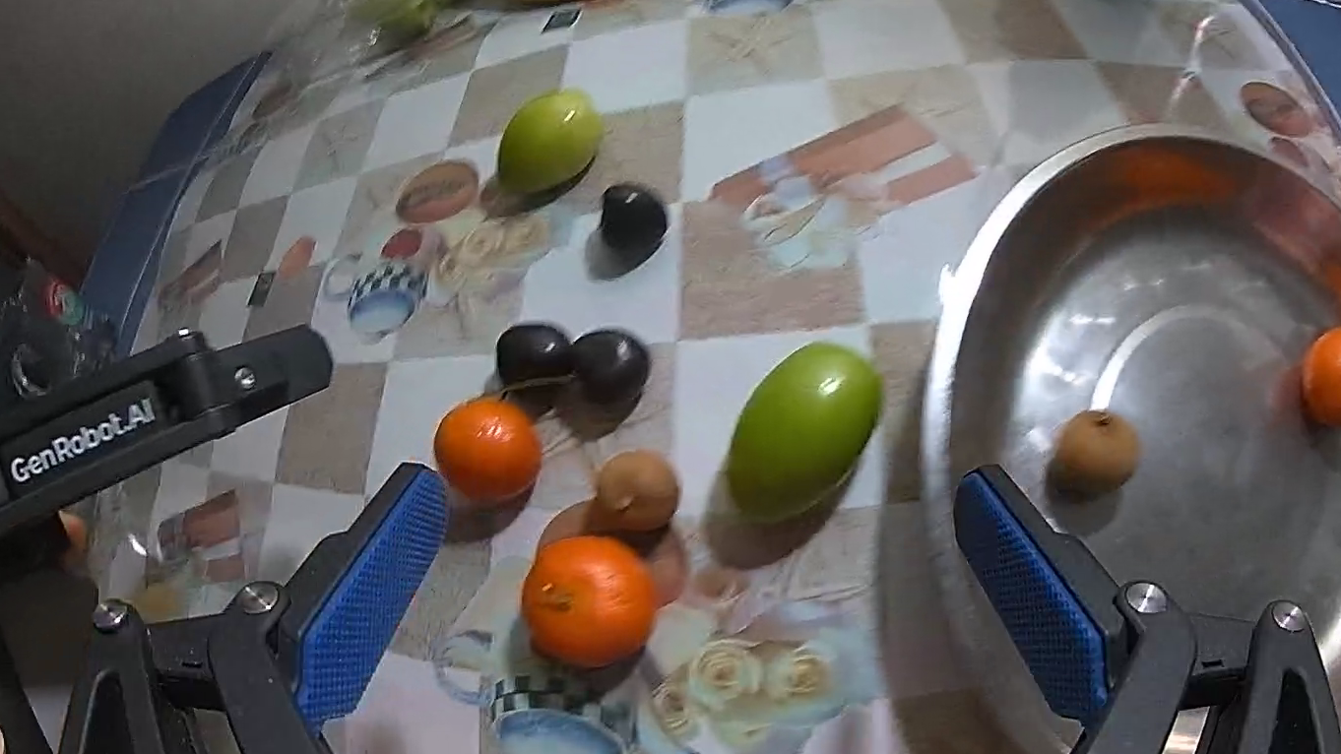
[request] Adding atmospheric haze in post, where far objects fade toward gray, which of the orange at column 587, row 599 or the smaller green fruit at column 553, row 137 would fade more toward gray?
[reply] the smaller green fruit
[request] With a dark bar growing down from the image's top, would the smaller green fruit at column 553, row 137 stay uncovered longer than the orange at column 587, row 599?
[reply] no
[request] A graduated filter darkens the photo progressively toward its top edge. Which of the orange at column 587, row 599 or the smaller green fruit at column 553, row 137 gets darkened more?
[reply] the smaller green fruit
[request] Where, left or right, would the metal bowl at column 1161, row 275 be in a top-bottom flipped copy of the picture?
[reply] right
